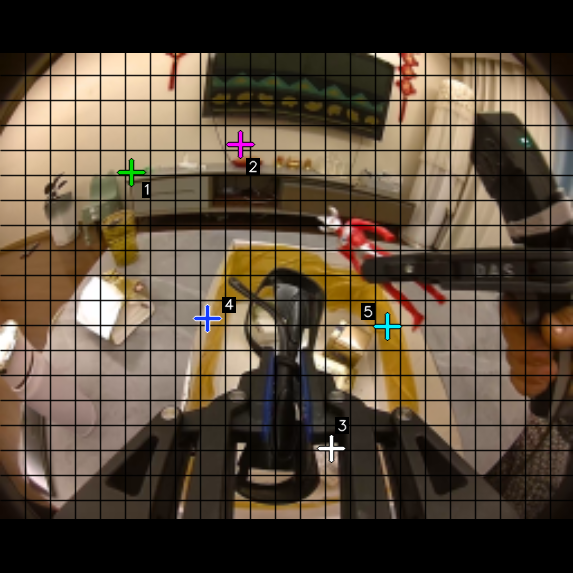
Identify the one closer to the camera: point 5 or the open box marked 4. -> the open box marked 4
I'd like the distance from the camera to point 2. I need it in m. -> 1.387 metres
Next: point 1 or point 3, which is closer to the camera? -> point 3
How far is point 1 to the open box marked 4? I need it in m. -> 1.945 metres
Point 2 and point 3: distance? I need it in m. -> 1.837 metres
